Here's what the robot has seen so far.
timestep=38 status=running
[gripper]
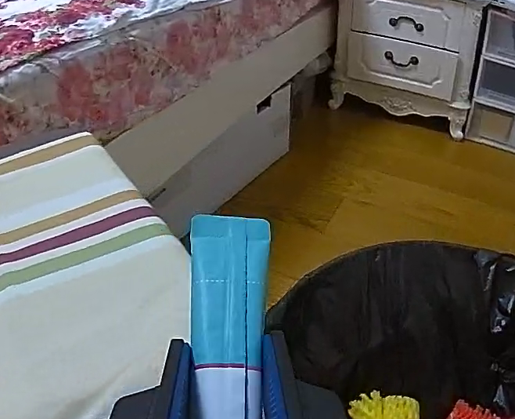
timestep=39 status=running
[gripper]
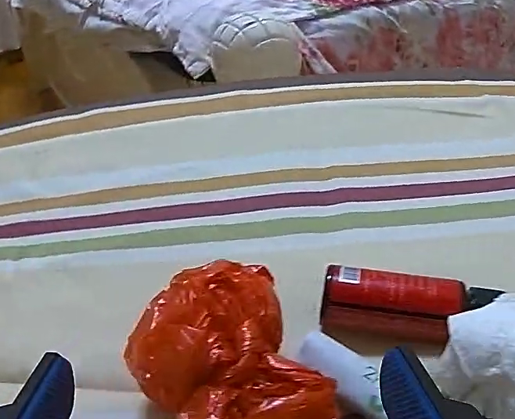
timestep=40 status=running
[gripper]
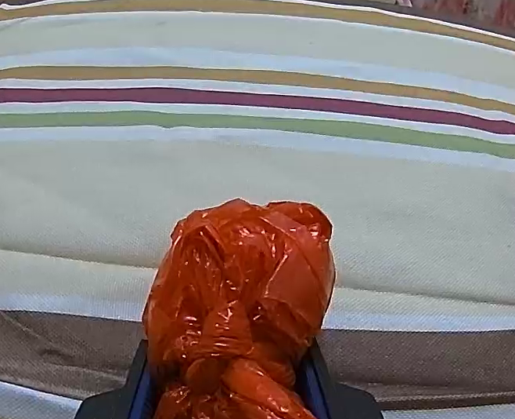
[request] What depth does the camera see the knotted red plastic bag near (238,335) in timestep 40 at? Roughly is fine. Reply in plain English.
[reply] The camera is separated from the knotted red plastic bag near (238,335) in timestep 40 by 0.09 metres.
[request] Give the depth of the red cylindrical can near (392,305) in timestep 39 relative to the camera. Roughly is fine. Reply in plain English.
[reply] The distance from the camera to the red cylindrical can near (392,305) in timestep 39 comes out to 0.16 metres.
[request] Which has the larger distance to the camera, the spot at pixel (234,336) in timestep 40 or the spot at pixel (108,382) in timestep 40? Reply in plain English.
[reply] When the spot at pixel (234,336) in timestep 40 and the spot at pixel (108,382) in timestep 40 are compared by camera distance, the farther is the spot at pixel (108,382) in timestep 40.
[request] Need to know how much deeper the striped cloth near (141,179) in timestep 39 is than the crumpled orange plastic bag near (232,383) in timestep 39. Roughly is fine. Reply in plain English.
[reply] Subtracting the depth of the crumpled orange plastic bag near (232,383) in timestep 39 from that of the striped cloth near (141,179) in timestep 39 gives 0.14 metres.
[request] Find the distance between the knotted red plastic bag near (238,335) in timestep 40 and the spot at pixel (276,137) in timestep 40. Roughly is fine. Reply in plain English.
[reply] The distance from the knotted red plastic bag near (238,335) in timestep 40 to the spot at pixel (276,137) in timestep 40 is 0.12 metres.
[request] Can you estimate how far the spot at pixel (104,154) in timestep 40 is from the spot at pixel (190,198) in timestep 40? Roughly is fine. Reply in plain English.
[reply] The actual distance between the spot at pixel (190,198) in timestep 40 and the spot at pixel (104,154) in timestep 40 is close to 0.04 metres.
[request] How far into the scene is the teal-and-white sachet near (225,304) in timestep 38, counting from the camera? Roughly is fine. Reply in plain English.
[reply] The distance between the lens and the teal-and-white sachet near (225,304) in timestep 38 is 0.12 metres.
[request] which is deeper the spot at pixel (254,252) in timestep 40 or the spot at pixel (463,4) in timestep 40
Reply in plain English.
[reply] For the spot at pixel (254,252) in timestep 40 versus the spot at pixel (463,4) in timestep 40, the deeper object is the spot at pixel (463,4) in timestep 40.
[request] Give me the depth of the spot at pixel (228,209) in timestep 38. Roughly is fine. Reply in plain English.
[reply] From where the picture was taken, the spot at pixel (228,209) in timestep 38 is about 1.33 metres away.
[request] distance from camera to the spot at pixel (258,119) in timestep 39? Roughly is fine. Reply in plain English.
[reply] The spot at pixel (258,119) in timestep 39 lies at roughly 0.31 metres from the camera.
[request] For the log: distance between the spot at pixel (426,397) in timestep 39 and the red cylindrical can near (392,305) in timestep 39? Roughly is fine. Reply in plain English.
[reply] The distance from the spot at pixel (426,397) in timestep 39 to the red cylindrical can near (392,305) in timestep 39 is 0.07 metres.
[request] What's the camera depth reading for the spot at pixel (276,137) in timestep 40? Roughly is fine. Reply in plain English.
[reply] The camera is separated from the spot at pixel (276,137) in timestep 40 by 0.20 metres.
